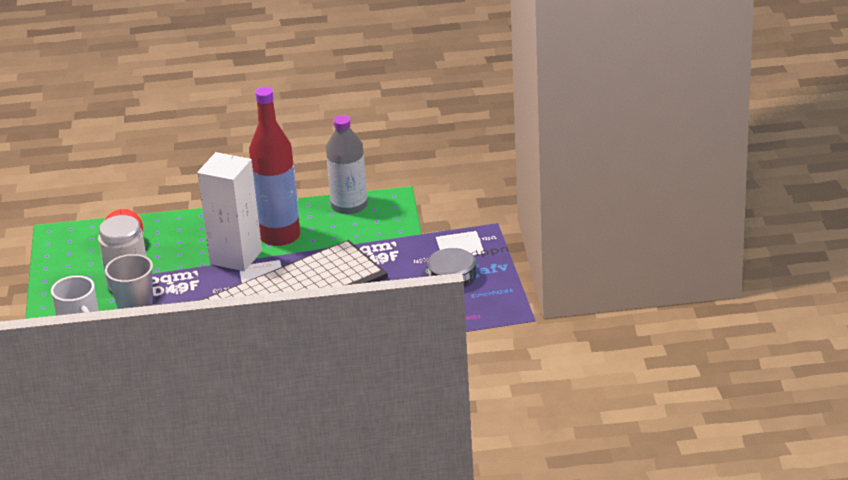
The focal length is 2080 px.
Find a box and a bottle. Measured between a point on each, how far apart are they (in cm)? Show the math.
Box: at (230, 211), depth: about 361.8 cm
Bottle: at (346, 169), depth: about 376.6 cm
Gap across the image: about 21.2 cm
Depth gap = 376.6 - 361.8 = 14.8 cm
Straight-line distance = sqrt(gap across the image^2 + depth gap^2) = sqrt(21.2^2 + 14.8^2) = 25.9 cm
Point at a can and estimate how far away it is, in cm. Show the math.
Location: (453, 263)
Opposite edges: (429, 258), (476, 271)
Size in pixels = sqrt((476 - 429)^2 + (271 - 258)^2) = 49 px
Real size: about 8.8 cm
Depth = focal length * real size / size in pixels = 2080 * 8.8 / 49 = 373.6 cm
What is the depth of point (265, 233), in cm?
374.0
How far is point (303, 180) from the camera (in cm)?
544.6
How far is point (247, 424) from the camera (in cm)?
311.8
